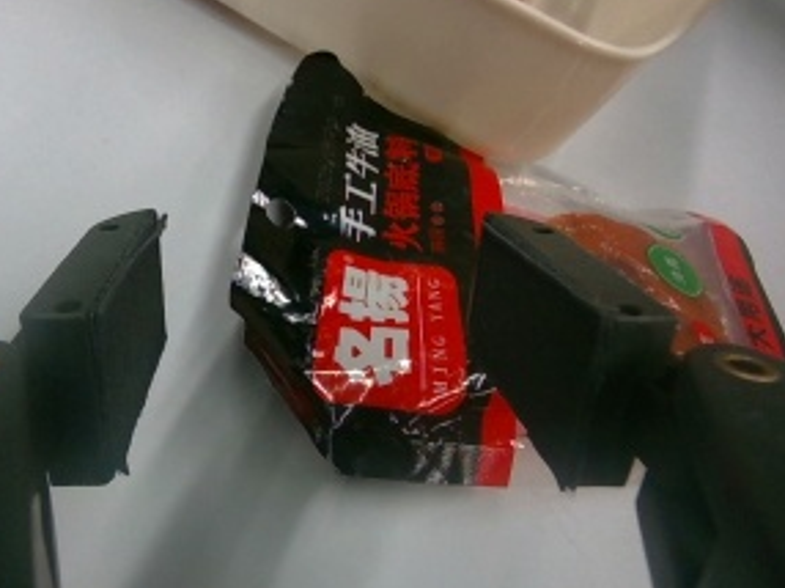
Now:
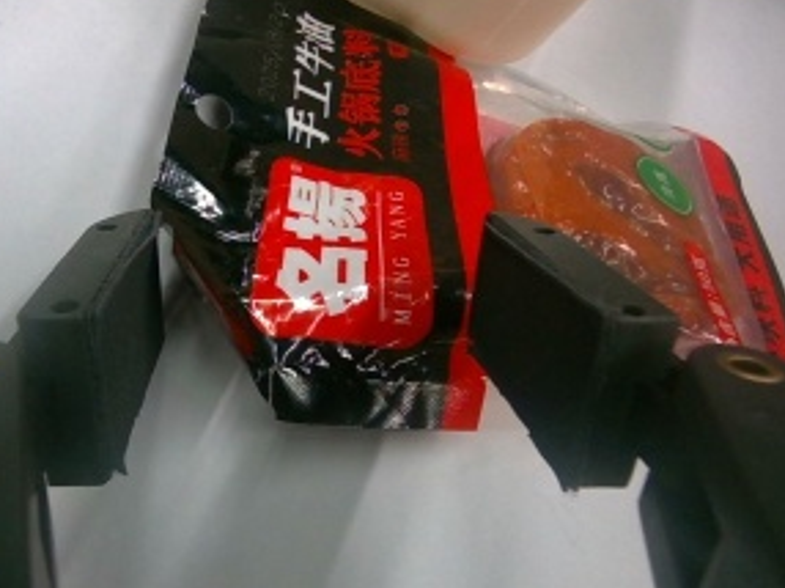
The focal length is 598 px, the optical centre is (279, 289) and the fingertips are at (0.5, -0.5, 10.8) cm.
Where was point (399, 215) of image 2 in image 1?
[436, 300]
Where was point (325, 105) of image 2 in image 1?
[371, 204]
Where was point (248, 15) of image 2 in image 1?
[306, 129]
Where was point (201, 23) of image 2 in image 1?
[269, 138]
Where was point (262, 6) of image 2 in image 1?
[317, 121]
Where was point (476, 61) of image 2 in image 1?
[502, 161]
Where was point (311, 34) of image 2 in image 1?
[358, 141]
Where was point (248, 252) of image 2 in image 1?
[310, 331]
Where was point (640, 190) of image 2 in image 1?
[651, 276]
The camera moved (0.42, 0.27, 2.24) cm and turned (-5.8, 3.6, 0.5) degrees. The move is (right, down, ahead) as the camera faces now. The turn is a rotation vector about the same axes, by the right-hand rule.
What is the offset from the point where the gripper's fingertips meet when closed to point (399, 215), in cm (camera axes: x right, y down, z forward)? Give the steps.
In image 1: (436, 300)
Lens distortion: small
With the camera's turn undone = (436, 300) rotated by (5.8, -3.6, -0.5) degrees = (397, 238)
Shift in y = 238 − 215 = 23 px
Pixels from centre = 238 − 289 = -51 px
Depth = (focal length × move down − pixels from centre × move ahead) / shift = (598 × 0.27 − (-51) × 2.24) / 23 = (161.46 − (-114.24)) / 23 = 275.7 / 23 = 12.0 cm
Right of the camera = (x − centre x) × depth / focal length = (399 − 279) × 12.0 / 598 = 2.4 cm
Down from the camera = (y − centre y) × depth / focal length = (215 − 289) × 12.0 / 598 = -1.5 cm
Offset = (right, down, depth) − fingertips = (2.4, -1.5, 12.0) − (0.5, -0.5, 10.8) = (1.9, -1.0, 1.2) cm
Between the fingers? maybe
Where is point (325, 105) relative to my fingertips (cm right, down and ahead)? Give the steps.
In image 1: (371, 204)
Lens distortion: small
With the camera's turn undone = (371, 204) rotated by (5.8, -3.6, -0.5) degrees = (333, 141)
Shift in y = 141 − 105 = 36 px
Pixels from centre = 141 − 289 = -148 px
Depth = (focal length × move down − pixels from centre × move ahead) / shift = (598 × 0.27 − (-148) × 2.24) / 36 = (161.46 − (-331.52)) / 36 = 492.98 / 36 = 13.7 cm
Right of the camera = (x − centre x) × depth / focal length = (325 − 279) × 13.7 / 598 = 1.1 cm
Down from the camera = (y − centre y) × depth / focal length = (105 − 289) × 13.7 / 598 = -4.2 cm
Offset = (right, down, depth) − fingertips = (1.1, -4.2, 13.7) − (0.5, -0.5, 10.8) = (0.6, -3.7, 2.9) cm
Between the fingers? no
